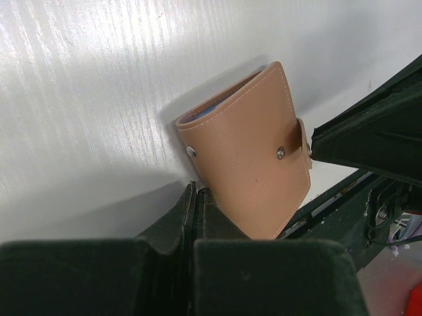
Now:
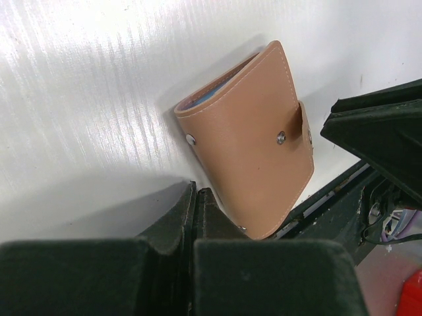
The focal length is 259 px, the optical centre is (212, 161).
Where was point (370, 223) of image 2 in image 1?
[377, 224]
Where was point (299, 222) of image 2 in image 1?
[306, 222]
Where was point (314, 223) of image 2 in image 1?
[322, 222]
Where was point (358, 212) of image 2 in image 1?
[365, 214]
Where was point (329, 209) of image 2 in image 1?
[337, 210]
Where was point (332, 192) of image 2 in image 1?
[340, 194]
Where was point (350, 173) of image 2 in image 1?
[358, 176]
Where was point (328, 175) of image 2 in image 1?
[336, 176]
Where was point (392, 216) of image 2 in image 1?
[400, 223]
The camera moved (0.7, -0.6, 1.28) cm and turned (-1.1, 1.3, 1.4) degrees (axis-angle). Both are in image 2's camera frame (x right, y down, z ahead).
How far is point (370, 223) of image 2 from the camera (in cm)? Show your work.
Match in image 1: (377, 224)
Lens distortion: small
Without the rotation = (377, 224) rotated by (1.1, -1.3, -1.4) degrees = (370, 214)
Disparity in y = 214 - 223 = -9 px, too small to triangulate
Depth ~ 32.8 cm
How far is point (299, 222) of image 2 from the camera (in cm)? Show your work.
Match in image 1: (306, 222)
Lens distortion: small
Without the rotation = (306, 222) rotated by (1.1, -1.3, -1.4) degrees = (300, 214)
Disparity in y = 214 - 222 = -8 px, too small to triangulate
Depth ~ 25.3 cm
